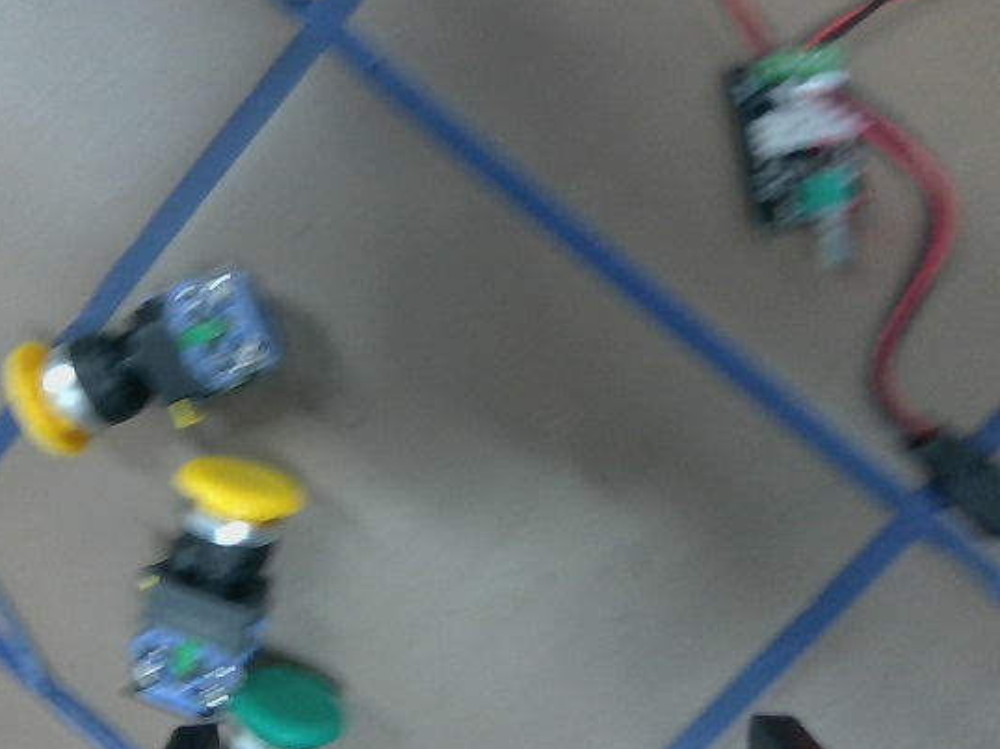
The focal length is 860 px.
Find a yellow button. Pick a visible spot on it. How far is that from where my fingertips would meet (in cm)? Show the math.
Where the fingertips would meet: at (477, 740), depth: about 16.0 cm
Yellow button: at (246, 491), depth: about 27.6 cm
Forward = object depth - fingertip depth = 27.6 - 16.0 = 11.6 cm
Right of the fingertips: about -6.5 cm
Down from the fingertips: about -3.8 cm
Total distance = sqrt(forward^2 + right^2 + down^2) = sqrt(11.6^2 + (-6.5)^2 + (-3.8)^2) = 13.8 cm
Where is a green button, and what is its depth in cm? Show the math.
Pixel: (287, 707)
Edges: (245, 686), (339, 733)
Span in pixels = sqrt((339 - 245)^2 + (733 - 686)^2) = 105 px
Physical span: about 3.5 cm
Depth = focal length * physical span / span in pixels = 860 * 3.5 / 105 = 28.7 cm
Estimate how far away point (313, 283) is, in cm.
28.7
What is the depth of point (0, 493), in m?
0.302
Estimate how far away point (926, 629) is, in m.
0.278
